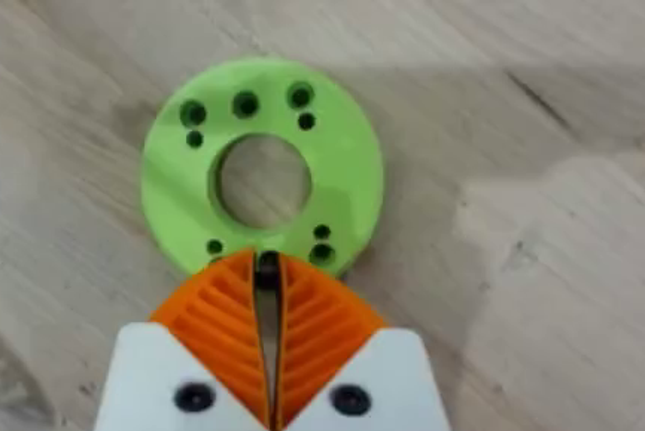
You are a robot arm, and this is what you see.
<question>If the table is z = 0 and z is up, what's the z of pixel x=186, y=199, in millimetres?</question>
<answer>18</answer>
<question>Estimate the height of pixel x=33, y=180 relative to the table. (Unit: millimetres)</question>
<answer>0</answer>
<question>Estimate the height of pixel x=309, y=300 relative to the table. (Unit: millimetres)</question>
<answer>71</answer>
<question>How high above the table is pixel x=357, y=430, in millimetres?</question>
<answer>123</answer>
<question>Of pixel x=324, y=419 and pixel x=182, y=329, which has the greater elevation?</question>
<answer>pixel x=324, y=419</answer>
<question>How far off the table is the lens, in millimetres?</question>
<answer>216</answer>
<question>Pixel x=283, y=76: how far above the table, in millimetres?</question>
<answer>19</answer>
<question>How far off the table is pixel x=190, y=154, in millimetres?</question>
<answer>19</answer>
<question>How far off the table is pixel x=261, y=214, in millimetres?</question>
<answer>0</answer>
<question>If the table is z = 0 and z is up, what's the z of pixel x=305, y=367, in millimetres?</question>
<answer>100</answer>
